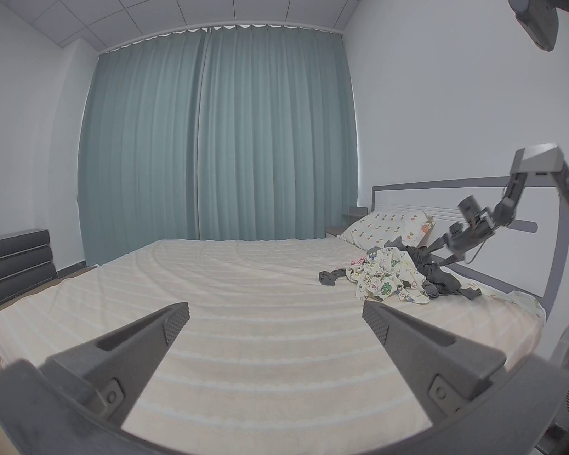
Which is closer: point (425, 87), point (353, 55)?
point (425, 87)
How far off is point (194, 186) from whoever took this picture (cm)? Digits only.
166
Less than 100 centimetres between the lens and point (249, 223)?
No.
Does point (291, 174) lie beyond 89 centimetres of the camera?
Yes.
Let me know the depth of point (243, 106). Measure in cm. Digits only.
161
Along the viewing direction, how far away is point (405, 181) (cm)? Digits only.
116
